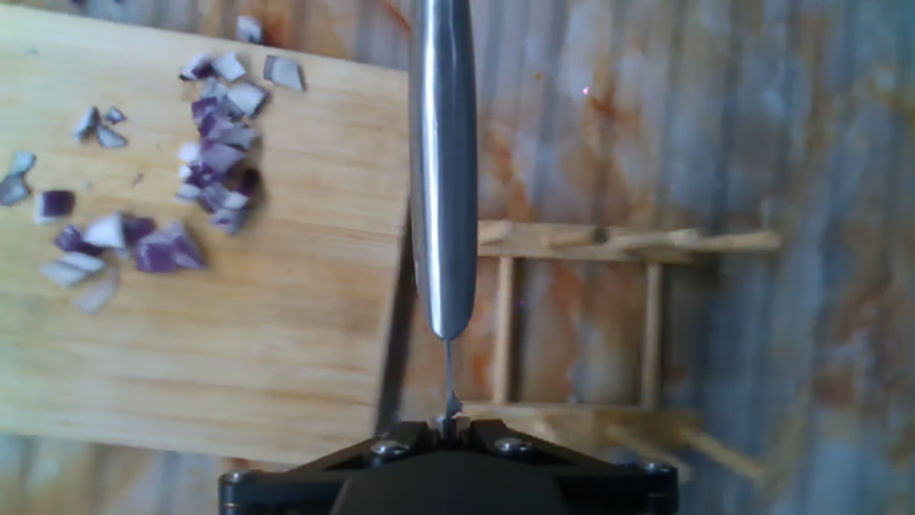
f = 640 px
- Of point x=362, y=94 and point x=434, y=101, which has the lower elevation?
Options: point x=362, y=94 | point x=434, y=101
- point x=362, y=94
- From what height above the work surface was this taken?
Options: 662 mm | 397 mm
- 397 mm
